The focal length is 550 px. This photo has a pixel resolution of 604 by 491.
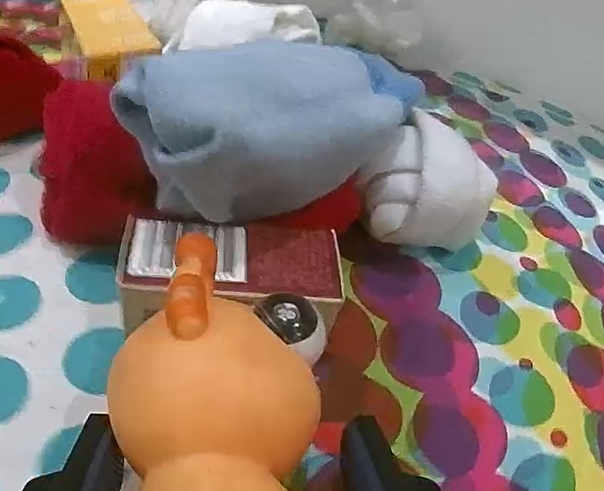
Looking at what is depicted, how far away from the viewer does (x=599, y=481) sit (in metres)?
0.150

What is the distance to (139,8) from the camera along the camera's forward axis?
0.878ft

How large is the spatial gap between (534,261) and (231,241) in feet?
0.449

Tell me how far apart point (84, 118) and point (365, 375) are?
0.387 feet

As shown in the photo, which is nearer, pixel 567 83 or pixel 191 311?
pixel 191 311

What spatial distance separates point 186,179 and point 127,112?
0.94 inches

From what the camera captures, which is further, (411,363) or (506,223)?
(506,223)

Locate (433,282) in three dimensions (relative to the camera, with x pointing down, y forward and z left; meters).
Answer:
(0.013, 0.201, -0.049)

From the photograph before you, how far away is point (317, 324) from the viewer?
137 millimetres

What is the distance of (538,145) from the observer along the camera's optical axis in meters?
0.297

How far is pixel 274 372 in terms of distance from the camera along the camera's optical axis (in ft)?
0.336

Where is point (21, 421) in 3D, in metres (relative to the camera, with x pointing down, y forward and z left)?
(0.048, 0.132, 0.077)

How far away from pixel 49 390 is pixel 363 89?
128mm

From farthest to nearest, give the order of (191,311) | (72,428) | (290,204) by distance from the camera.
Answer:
1. (290,204)
2. (72,428)
3. (191,311)

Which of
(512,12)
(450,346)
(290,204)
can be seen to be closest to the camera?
(290,204)

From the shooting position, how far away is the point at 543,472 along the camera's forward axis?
5.90 inches

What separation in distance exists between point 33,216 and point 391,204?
12.9 cm

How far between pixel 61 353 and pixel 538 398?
0.508 ft

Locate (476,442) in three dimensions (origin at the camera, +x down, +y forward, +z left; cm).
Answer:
(5.8, 15.5, -5.4)

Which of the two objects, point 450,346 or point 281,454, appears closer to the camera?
point 281,454

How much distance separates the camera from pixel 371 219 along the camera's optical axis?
189 mm

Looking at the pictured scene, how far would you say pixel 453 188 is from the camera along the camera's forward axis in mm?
180

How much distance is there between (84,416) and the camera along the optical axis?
0.138 metres
